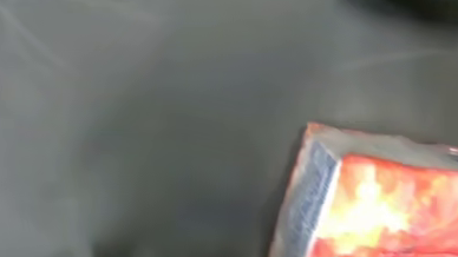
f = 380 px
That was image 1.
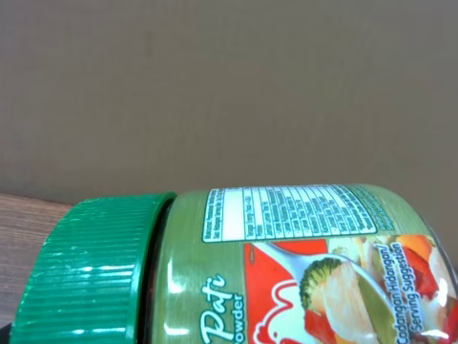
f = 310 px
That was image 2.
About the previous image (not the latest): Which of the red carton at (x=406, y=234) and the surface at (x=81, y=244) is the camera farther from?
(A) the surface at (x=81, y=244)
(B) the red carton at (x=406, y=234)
A
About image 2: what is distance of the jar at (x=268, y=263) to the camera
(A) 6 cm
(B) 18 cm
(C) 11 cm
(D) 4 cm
A
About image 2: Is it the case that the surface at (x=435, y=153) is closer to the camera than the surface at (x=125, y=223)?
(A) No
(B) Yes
A
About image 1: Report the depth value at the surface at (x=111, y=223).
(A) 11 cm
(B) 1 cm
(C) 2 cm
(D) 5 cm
A
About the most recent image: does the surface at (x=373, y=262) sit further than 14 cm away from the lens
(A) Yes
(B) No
B
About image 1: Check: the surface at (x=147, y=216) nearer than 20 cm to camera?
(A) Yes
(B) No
A
